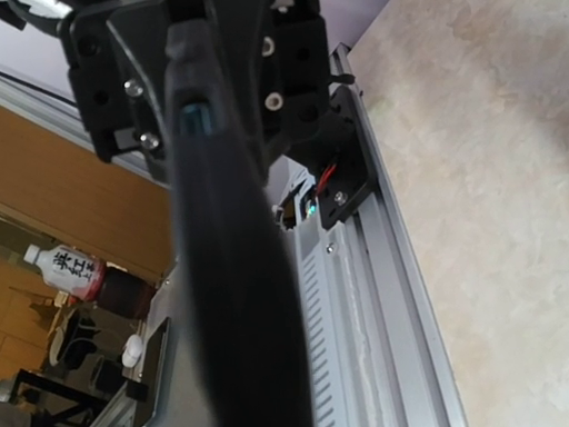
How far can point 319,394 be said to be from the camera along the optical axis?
406 mm

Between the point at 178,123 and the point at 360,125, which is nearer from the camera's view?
the point at 178,123

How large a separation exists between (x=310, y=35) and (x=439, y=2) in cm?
37.2

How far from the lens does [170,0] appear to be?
0.613 ft

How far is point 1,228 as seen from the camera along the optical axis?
4592mm

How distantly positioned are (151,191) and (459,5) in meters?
1.182

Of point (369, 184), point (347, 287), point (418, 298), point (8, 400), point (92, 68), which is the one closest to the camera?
point (92, 68)

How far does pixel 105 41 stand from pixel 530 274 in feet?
0.789

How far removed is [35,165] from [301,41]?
1.426 meters

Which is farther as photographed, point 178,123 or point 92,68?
point 92,68

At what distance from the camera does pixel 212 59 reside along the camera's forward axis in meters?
0.122

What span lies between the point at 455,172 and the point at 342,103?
0.224m

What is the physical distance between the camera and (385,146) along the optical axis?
1.639 ft

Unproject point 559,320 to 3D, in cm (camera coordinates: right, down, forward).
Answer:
(13.6, 5.4, 26.2)

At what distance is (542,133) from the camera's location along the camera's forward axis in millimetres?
330

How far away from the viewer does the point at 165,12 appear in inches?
7.18

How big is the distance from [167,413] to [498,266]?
48.4 cm

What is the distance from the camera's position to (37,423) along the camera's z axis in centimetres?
256.8

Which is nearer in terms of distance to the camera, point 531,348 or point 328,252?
point 531,348

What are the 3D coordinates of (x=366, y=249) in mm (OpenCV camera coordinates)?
(66, 29, 456)

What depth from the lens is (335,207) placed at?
50.7cm

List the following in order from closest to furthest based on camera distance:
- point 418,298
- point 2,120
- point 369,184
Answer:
1. point 418,298
2. point 369,184
3. point 2,120

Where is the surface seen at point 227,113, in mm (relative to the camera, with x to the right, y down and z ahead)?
(-9, -16, 92)
